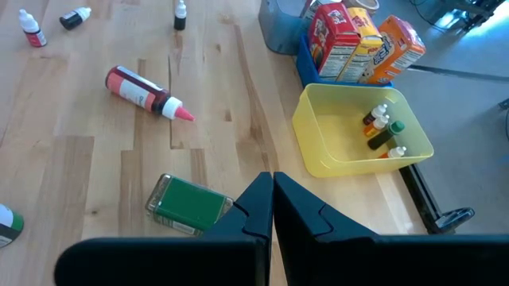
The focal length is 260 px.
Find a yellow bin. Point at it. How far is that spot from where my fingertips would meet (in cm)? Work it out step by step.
Where the fingertips would meet: at (277, 186), depth ≈ 10.9 cm
Yellow bin: at (335, 106), depth ≈ 42.2 cm
Forward = object depth − fingertip depth = 42.2 − 10.9 = 31.3 cm
Right of the fingertips ≈ 12.5 cm
Down from the fingertips ≈ -7.7 cm
Distance = √(forward² + right² + down²) = √(31.3² + 12.5² + (-7.7)²) = 34.6 cm
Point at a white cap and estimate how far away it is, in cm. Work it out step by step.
Position in the image: (173, 103)
Opposite edges: (166, 117), (177, 98)
Apparent size = √((177 − 166)² + (117 − 98)²) = 22 px
True size ≈ 2.8 cm
Distance from the camera = focal length × true size / apparent size = 260 × 2.8 / 22 = 33.1 cm
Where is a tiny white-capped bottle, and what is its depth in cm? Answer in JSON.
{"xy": [36, 38], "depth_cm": 33.9}
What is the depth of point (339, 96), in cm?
40.3
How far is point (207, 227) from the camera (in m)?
0.25
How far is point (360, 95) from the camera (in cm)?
41.4
